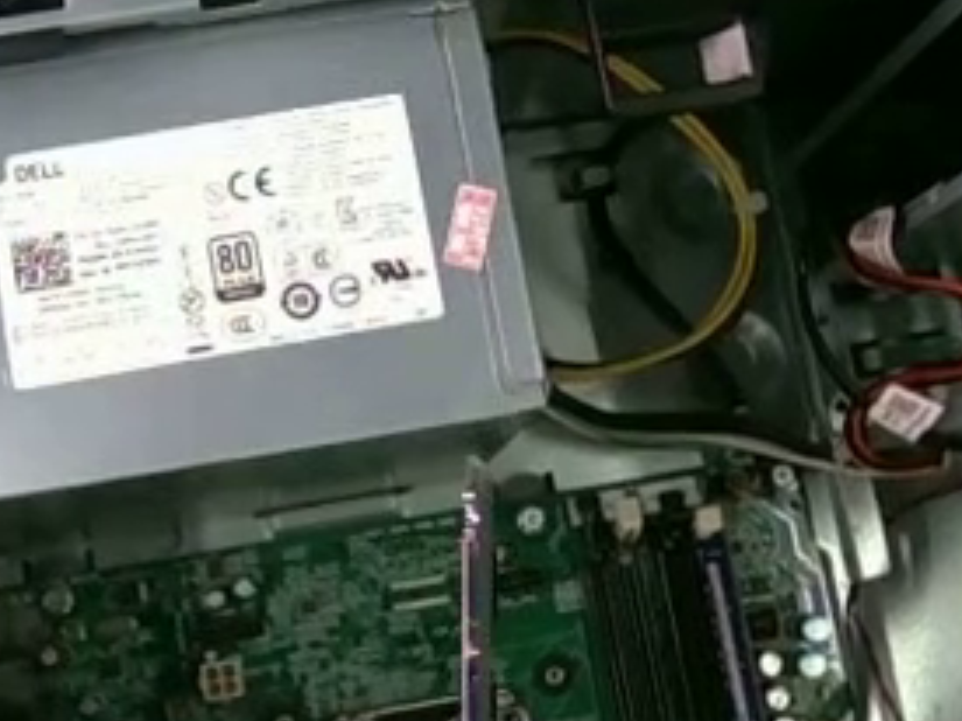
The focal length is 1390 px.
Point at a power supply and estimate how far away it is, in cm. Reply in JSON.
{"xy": [166, 267], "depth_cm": 24.8}
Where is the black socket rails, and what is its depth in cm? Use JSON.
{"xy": [659, 670], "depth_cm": 37.7}
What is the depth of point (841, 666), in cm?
38.3
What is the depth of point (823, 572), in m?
0.40
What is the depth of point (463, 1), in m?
0.26
